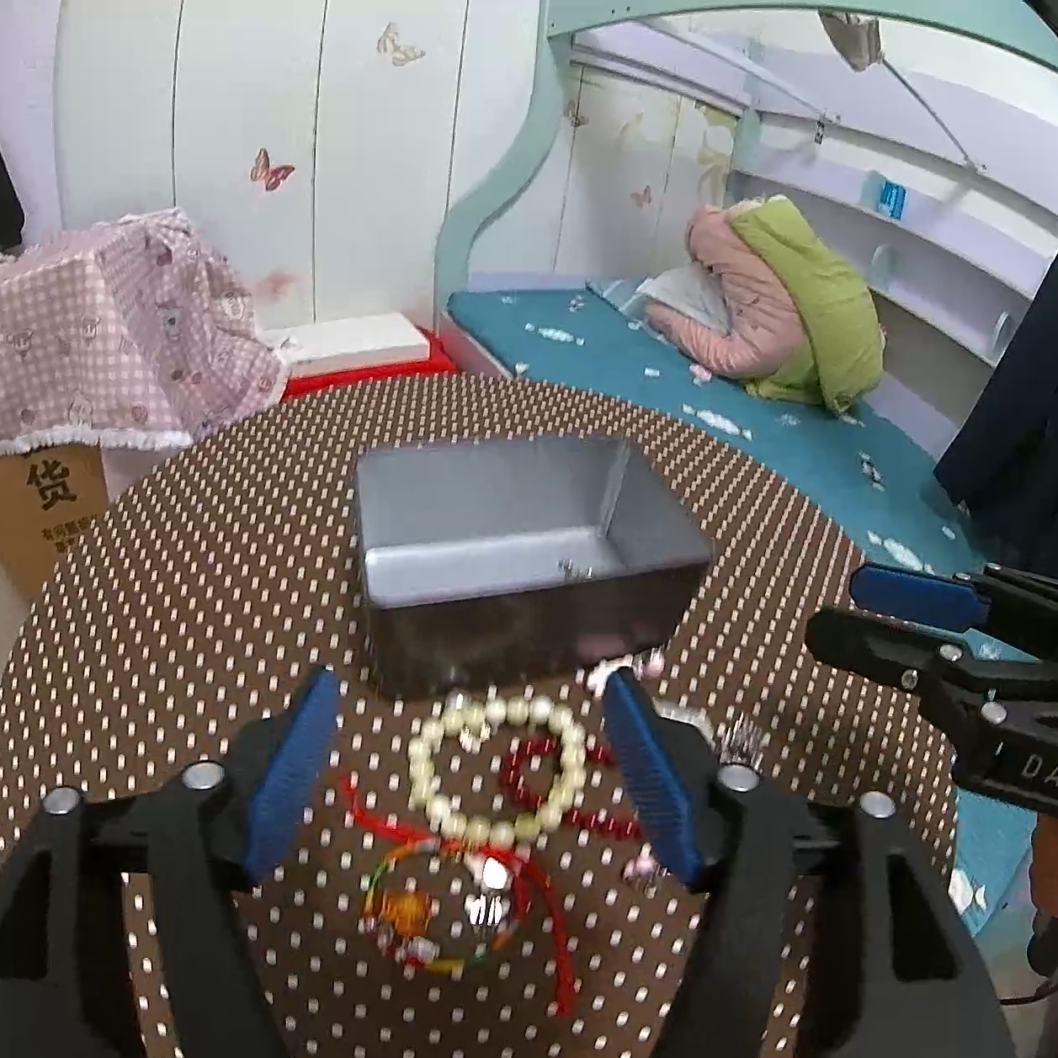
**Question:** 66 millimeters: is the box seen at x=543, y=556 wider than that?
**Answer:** yes

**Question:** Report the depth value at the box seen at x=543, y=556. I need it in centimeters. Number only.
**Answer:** 28.1

